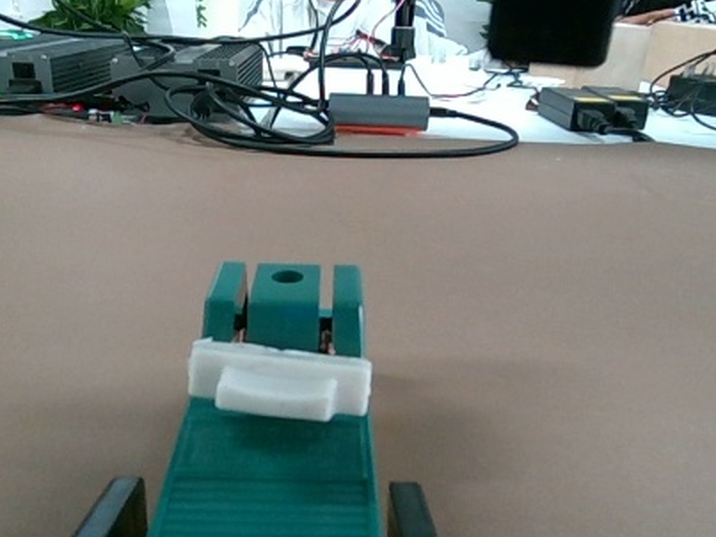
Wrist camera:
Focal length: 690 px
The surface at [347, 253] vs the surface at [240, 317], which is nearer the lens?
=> The surface at [240, 317].
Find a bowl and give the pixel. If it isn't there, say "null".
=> null
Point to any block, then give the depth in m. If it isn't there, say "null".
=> [265, 473], 0.137 m
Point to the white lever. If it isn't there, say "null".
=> [281, 381]
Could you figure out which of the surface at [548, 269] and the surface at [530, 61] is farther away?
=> The surface at [548, 269].
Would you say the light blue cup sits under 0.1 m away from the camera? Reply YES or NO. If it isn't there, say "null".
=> null
